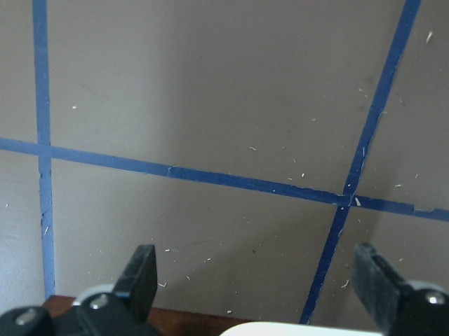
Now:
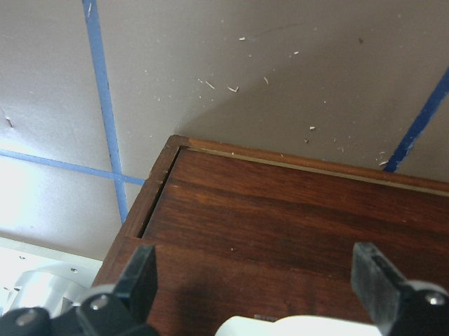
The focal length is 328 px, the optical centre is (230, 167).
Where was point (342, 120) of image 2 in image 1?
[252, 305]
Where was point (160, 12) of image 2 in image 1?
[104, 232]
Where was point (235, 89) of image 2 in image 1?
[164, 285]
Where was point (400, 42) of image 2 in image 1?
[282, 250]
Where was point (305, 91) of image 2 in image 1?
[220, 284]
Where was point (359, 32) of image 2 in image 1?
[252, 245]
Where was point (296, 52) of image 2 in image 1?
[209, 258]
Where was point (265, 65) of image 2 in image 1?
[187, 267]
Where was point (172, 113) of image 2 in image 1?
hidden
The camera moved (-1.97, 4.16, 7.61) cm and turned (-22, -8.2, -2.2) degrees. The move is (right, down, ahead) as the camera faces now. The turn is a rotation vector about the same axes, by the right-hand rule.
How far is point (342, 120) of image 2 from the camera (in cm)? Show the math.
Same point in image 1: (252, 305)
Lens distortion: small
With the camera's turn undone = (252, 305) rotated by (22, 8.2, 2.2) degrees = (294, 174)
Parallax in y = 174 - 120 = 54 px
Pixels from centre = 174 - 167 = 7 px
Depth = (focal length · move down - pixels from centre · move ahead) / parallax = (328 · 4.16 - 7 · 7.61) / 54 = (1364.48 - 53.27) / 54 = 1311.21 / 54 = 24.3 cm
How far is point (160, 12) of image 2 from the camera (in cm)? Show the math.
Same point in image 1: (104, 232)
Lens distortion: small
With the camera's turn undone = (104, 232) rotated by (22, 8.2, 2.2) degrees = (156, 100)
Parallax in y = 100 - 12 = 88 px
Pixels from centre = 100 - 167 = -67 px
Depth = (focal length · move down - pixels from centre · move ahead) / parallax = (328 · 4.16 - (-67) · 7.61) / 88 = (1364.48 - (-509.87)) / 88 = 1874.35 / 88 = 21.3 cm
